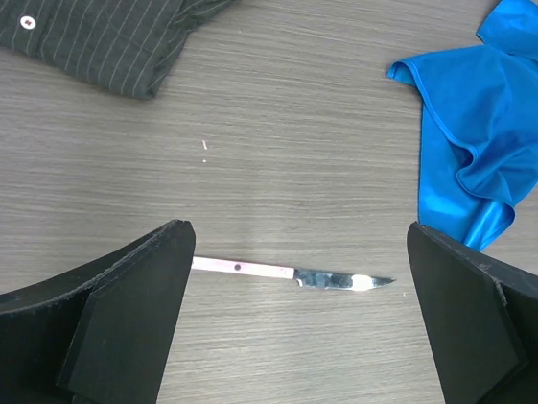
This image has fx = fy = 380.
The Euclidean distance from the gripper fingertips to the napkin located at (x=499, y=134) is 442 mm.
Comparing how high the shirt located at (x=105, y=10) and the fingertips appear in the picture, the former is higher.
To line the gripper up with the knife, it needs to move 11 mm left.
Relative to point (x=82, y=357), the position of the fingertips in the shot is higher.
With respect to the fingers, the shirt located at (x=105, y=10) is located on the left.
